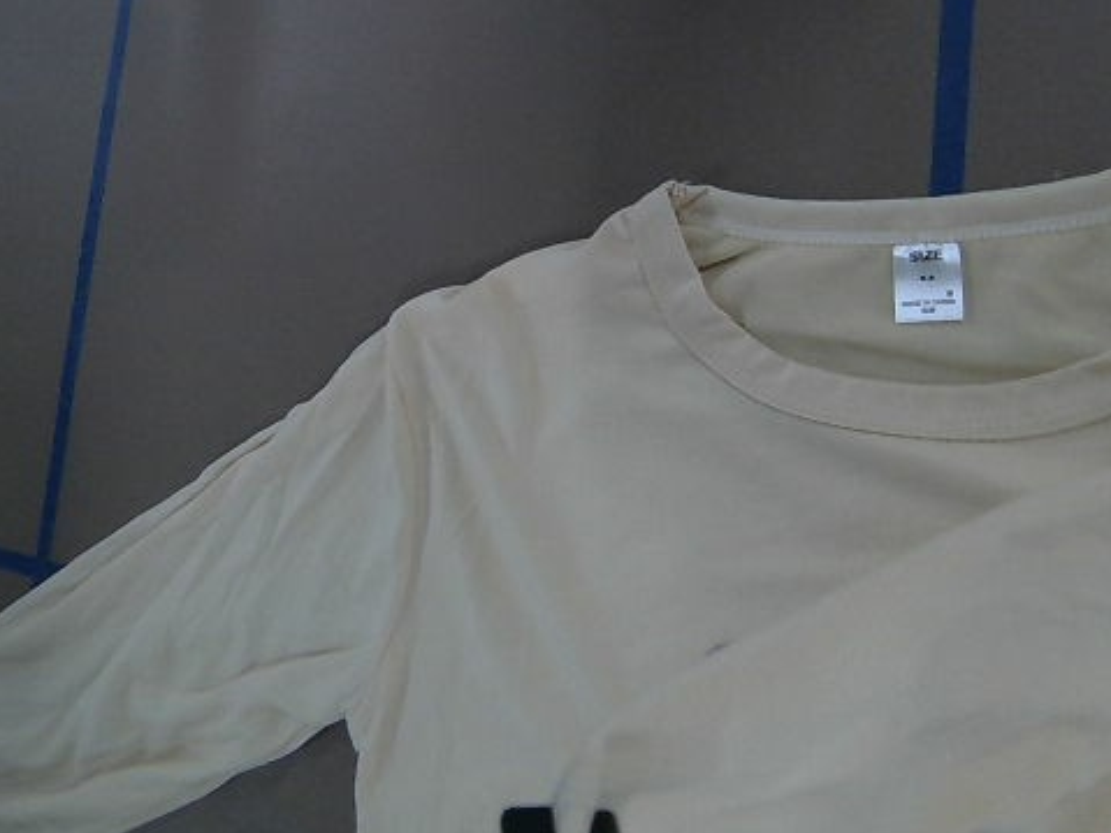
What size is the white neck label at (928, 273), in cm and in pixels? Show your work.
True span ≈ 2.6 cm
Edge pixels: (928, 242), (928, 321)
Span in pixels = 321 − 242 = 79 px
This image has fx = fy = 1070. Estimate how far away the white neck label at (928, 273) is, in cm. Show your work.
Distance = focal length × true span / span in pixels = 1070 × 2.6 / 79 = 35.2 cm
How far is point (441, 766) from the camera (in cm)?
40.4
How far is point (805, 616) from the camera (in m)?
0.34
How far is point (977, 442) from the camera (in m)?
0.34
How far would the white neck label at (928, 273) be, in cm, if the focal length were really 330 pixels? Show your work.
Distance = focal length × true span / span in pixels = 330 × 2.6 / 79 = 10.9 cm
